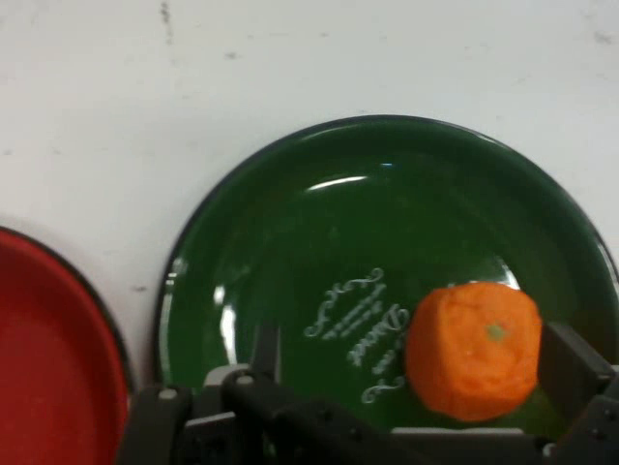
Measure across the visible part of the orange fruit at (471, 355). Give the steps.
True span ≈ 6.2 cm
Edge pixels: (466, 422), (478, 282)
Span in the image = √((478 - 466)² + (422 - 282)²) = 141 px
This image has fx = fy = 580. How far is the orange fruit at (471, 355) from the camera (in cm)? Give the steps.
Distance from the camera = focal length × true span / span in the image = 580 × 6.2 / 141 = 25.5 cm
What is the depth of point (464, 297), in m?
0.261
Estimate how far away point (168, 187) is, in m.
0.343
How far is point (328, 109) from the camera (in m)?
0.360
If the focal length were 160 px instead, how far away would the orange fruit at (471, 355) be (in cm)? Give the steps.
Distance from the camera = focal length × true span / span in the image = 160 × 6.2 / 141 = 7.0 cm
